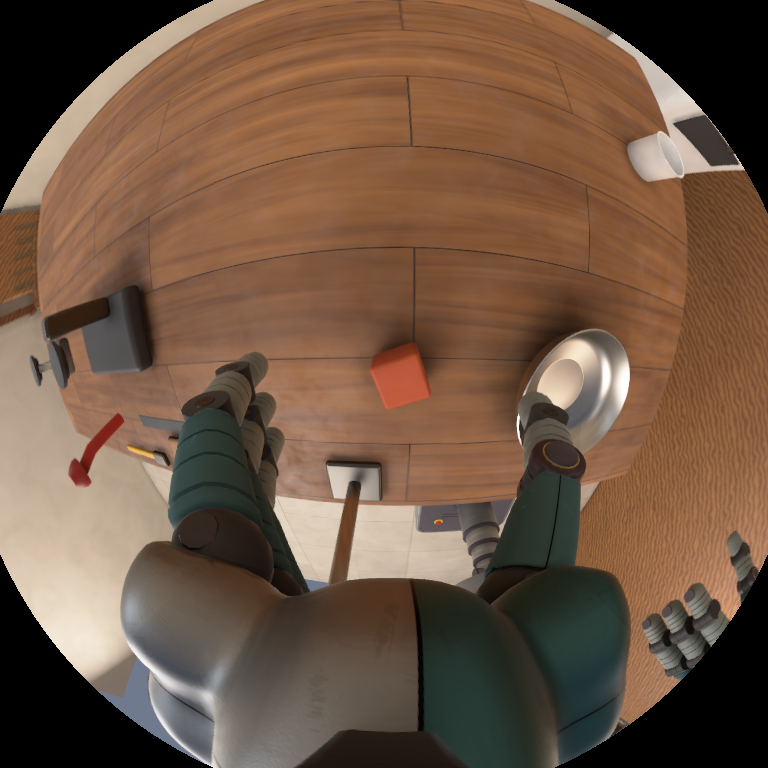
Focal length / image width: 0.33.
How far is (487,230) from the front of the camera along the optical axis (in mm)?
216

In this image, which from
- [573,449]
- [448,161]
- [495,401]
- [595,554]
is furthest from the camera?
[595,554]

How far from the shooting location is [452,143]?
175 millimetres

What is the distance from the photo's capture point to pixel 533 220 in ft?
0.67

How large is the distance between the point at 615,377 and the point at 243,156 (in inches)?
21.42

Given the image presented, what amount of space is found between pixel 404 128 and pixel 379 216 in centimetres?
11.5

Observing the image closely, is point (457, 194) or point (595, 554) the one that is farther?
point (595, 554)

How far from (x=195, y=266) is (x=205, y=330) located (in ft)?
0.29

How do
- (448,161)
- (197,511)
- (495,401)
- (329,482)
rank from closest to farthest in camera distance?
(197,511), (448,161), (495,401), (329,482)

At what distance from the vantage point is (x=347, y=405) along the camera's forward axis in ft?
1.01

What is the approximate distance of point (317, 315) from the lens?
264 millimetres

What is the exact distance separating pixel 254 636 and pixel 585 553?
108.52 inches

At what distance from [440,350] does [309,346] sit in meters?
0.15

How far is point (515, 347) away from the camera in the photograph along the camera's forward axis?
0.877 feet

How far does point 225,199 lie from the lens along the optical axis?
0.20m

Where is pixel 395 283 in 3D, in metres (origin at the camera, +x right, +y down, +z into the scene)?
(0.012, -0.103, 0.247)

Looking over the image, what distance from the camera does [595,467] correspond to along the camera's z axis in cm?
34.7

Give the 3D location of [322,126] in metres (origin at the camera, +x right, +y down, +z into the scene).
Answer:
(-0.068, -0.283, 0.169)

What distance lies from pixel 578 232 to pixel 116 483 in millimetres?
3236

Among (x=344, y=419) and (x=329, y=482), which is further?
(x=329, y=482)

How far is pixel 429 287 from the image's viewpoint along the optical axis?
247mm

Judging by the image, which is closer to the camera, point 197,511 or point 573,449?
point 197,511

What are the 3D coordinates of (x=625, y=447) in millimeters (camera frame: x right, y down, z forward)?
(480, 126, 328)
